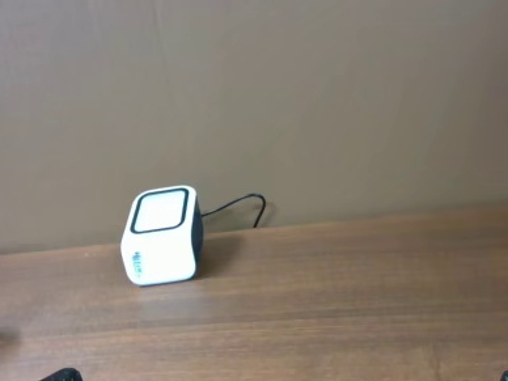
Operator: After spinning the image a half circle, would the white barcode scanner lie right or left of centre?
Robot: right
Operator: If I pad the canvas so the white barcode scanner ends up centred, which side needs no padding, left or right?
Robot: right
